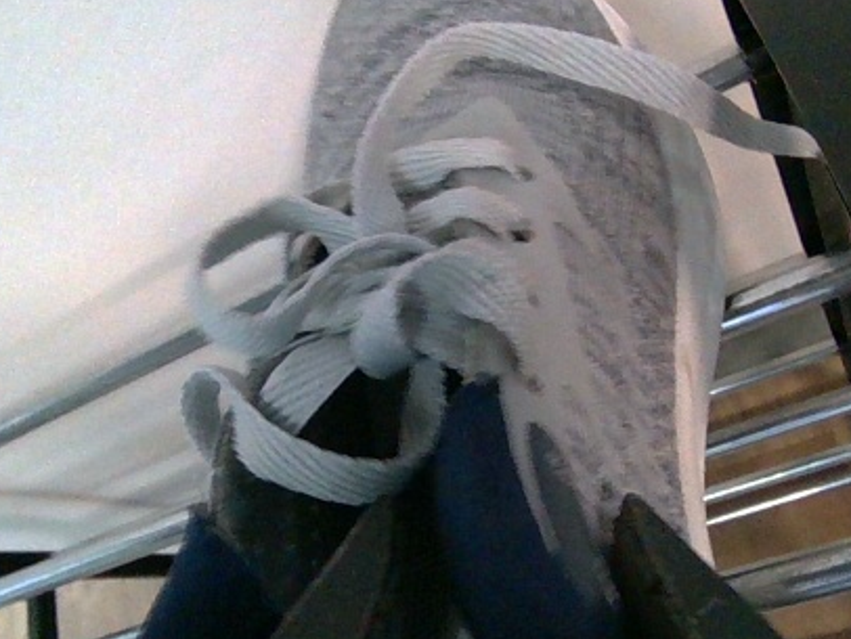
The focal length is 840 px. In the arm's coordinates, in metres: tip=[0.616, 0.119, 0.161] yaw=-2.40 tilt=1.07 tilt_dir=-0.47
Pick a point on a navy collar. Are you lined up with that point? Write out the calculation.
Navy collar: at (481, 510)
Where the gripper would land if lowered straight down: (504, 519)
Offset right in the picture ≈ 0.007 m (measured parallel to the ground, though from here the point appears left of the landing spot)
Offset up in the picture ≈ -0.004 m
Picture right, in the arm's axes = (cos(yaw), sin(yaw)) = (cos(-2.40), sin(-2.40)) = (-0.737, -0.675)
Picture up, in the arm's axes = (-sin(yaw), cos(yaw)) = (0.675, -0.737)
Move = offset right × picture right + offset up × picture up = 0.007 × (-0.737, -0.675) + (-0.004) × (0.675, -0.737) = (-0.008, -0.002) m
Goal = tip + move = (0.616, 0.119) + (-0.008, -0.002) = (0.608, 0.117) m
Length of the move = √((-0.008)² + (-0.002)²) = 0.008 m
Lined up (within 0.02 m)? 0.008 < 0.02, so yes
